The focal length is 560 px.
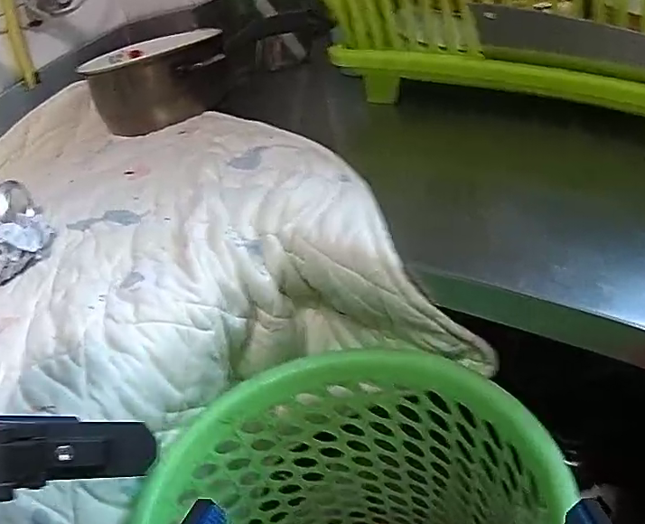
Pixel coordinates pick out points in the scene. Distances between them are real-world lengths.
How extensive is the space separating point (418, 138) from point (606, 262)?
22.2cm

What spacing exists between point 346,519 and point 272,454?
129 mm

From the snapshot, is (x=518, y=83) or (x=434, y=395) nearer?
(x=434, y=395)

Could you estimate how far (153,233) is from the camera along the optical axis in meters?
0.437

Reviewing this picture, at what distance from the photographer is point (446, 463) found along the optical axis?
391 millimetres

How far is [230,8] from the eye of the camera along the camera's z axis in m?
0.727

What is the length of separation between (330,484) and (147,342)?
0.658ft

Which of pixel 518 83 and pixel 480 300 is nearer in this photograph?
pixel 480 300

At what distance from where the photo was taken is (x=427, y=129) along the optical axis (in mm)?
499

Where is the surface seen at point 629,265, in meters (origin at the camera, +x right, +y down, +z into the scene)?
(0.189, -0.004, 0.309)

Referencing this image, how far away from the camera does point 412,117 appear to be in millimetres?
527

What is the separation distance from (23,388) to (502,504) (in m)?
0.342

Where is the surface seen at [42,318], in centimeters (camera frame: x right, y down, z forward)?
(-21.4, 3.4, 38.6)

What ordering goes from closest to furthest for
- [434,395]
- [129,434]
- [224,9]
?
1. [129,434]
2. [434,395]
3. [224,9]

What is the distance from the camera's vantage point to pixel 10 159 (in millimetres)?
682

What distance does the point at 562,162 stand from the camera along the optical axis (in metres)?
0.415

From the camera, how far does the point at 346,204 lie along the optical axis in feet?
1.314

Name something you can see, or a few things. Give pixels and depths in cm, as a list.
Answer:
- quilt (140, 309): 35.9 cm
- pot (158, 83): 61.1 cm
- steel counter (528, 201): 38.0 cm
